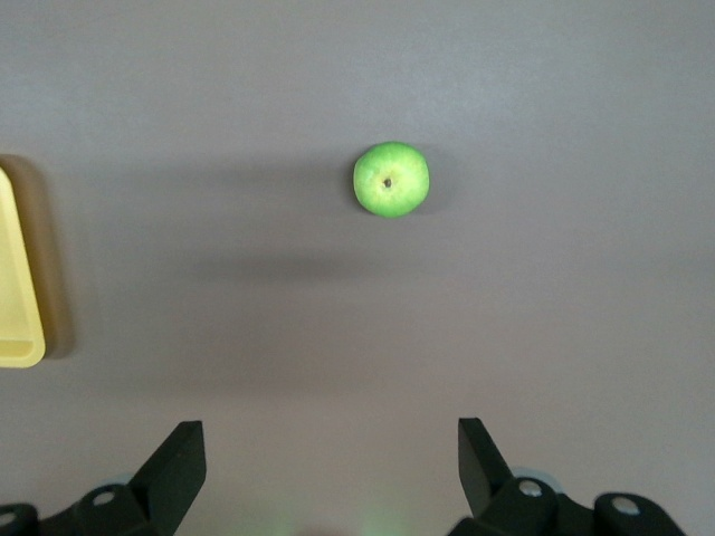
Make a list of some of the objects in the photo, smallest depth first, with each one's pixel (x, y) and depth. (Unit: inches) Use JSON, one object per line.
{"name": "green apple", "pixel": [391, 179], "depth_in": 16.6}
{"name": "yellow plastic tray", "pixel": [22, 344], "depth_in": 21.8}

